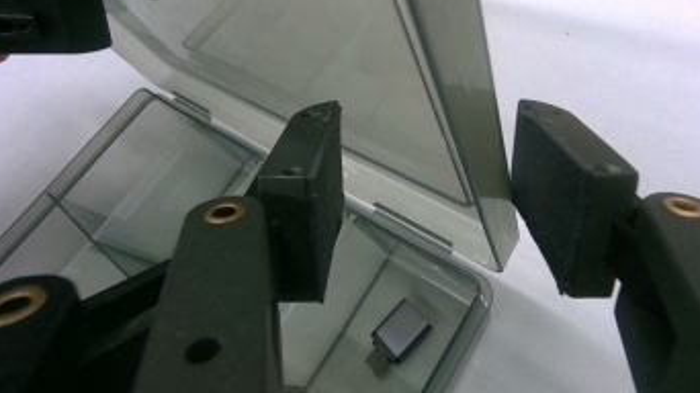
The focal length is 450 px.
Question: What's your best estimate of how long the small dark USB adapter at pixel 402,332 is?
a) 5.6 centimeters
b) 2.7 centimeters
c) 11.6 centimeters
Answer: b

